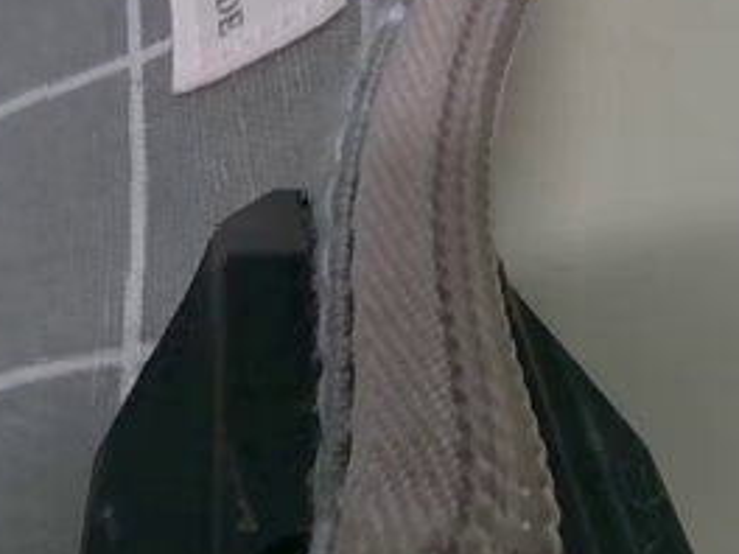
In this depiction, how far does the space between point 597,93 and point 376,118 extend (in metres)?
0.038

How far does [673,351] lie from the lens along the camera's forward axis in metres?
0.096

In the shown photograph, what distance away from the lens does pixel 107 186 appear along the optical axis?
0.124 meters

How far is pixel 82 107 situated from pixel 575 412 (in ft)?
0.271

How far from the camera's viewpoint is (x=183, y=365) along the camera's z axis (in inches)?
2.79

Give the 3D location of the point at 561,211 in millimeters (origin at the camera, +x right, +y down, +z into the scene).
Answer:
(18, -6, 107)

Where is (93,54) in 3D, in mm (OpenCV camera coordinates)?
(-35, -28, 135)

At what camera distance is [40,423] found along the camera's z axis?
4.48 inches

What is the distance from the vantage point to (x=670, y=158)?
0.344 ft

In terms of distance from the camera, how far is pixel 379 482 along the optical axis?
63mm

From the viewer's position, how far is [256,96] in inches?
4.62

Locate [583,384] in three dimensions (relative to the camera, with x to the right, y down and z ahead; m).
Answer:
(0.013, 0.007, 0.074)

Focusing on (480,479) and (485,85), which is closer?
(480,479)

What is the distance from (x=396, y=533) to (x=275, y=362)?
14 mm

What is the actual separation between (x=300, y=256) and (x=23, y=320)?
5.5cm

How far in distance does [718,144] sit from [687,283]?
0.014 meters

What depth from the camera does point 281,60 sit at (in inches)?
4.62

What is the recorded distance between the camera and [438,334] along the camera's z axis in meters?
0.069

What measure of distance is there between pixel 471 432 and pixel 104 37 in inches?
3.55
